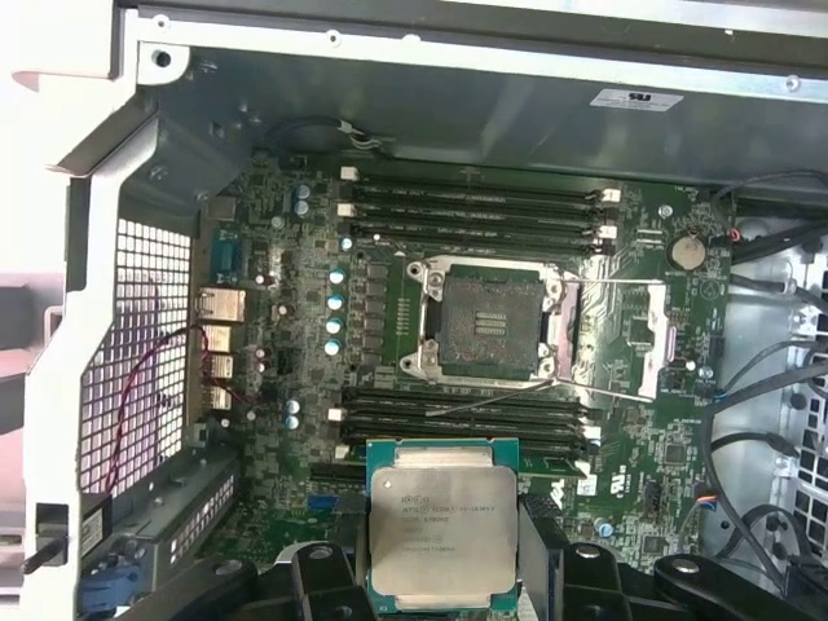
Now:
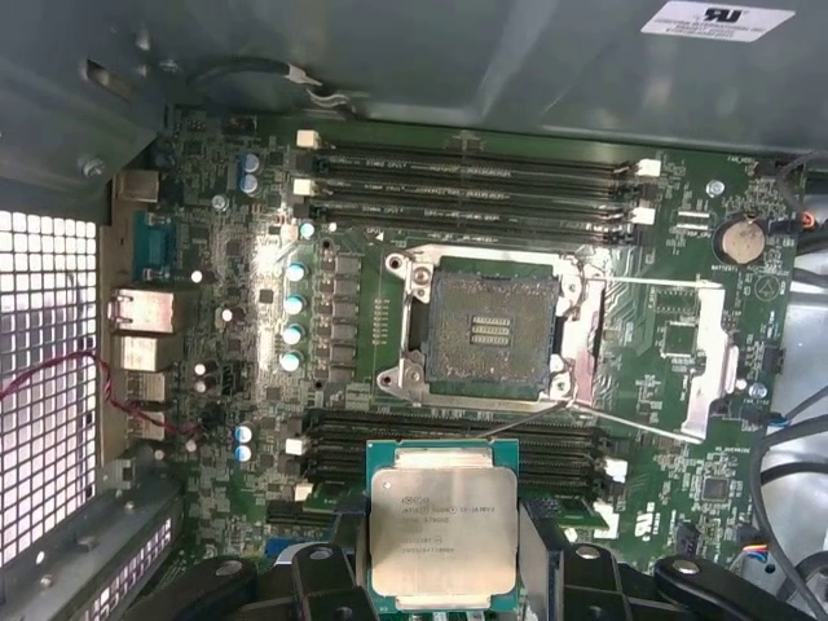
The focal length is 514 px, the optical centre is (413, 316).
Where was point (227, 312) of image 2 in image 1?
[282, 308]
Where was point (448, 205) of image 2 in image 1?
[456, 224]
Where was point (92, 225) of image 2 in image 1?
[188, 238]
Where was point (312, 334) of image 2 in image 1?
[348, 326]
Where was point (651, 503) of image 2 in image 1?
[623, 466]
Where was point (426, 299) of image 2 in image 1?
[439, 298]
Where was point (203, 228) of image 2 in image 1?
[263, 242]
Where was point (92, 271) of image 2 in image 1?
[186, 272]
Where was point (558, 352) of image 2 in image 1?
[544, 340]
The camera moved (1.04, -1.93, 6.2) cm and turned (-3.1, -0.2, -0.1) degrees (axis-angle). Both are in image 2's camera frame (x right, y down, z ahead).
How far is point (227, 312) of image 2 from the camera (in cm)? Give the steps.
Match in image 1: (282, 308)
Lens distortion: small
With the camera's turn undone = (282, 308) rotated by (3.1, 0.2, 0.1) degrees = (284, 280)
Disparity in x = 284 - 227 = 57 px
Pixels from centre = 284 - 413 = -129 px
Depth = (focal length * move right - pixels from centre * move ahead) / disparity = (514 * 1.04 - (-129) * 6.2) / 57 = (534.56 - (-799.8)) / 57 = 1334.36 / 57 = 23.4 cm
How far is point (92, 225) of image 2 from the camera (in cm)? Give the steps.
Match in image 1: (188, 238)
Lens distortion: small
With the camera's turn undone = (188, 238) rotated by (3.1, 0.2, 0.1) degrees = (188, 209)
Disparity in x = 188 - 92 = 96 px
Pixels from centre = 188 - 413 = -225 px
Depth = (focal length * move right - pixels from centre * move ahead) / disparity = (514 * 1.04 - (-225) * 6.2) / 96 = (534.56 - (-1395)) / 96 = 1929.56 / 96 = 20.1 cm
